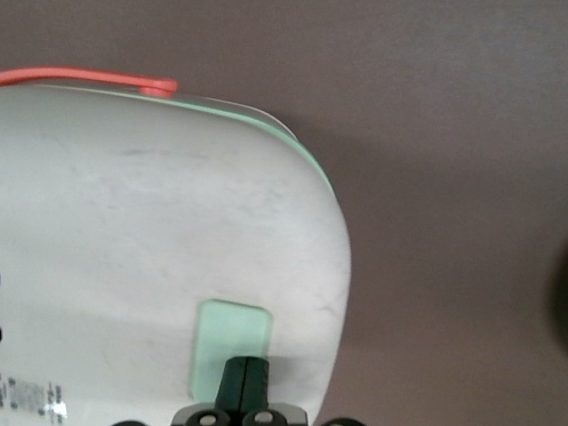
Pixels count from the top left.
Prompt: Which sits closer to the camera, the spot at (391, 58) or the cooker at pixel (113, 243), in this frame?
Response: the cooker at pixel (113, 243)

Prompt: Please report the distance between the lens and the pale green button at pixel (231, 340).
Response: approximately 15.1 cm

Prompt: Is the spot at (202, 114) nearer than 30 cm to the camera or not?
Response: yes

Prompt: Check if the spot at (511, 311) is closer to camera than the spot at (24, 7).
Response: no

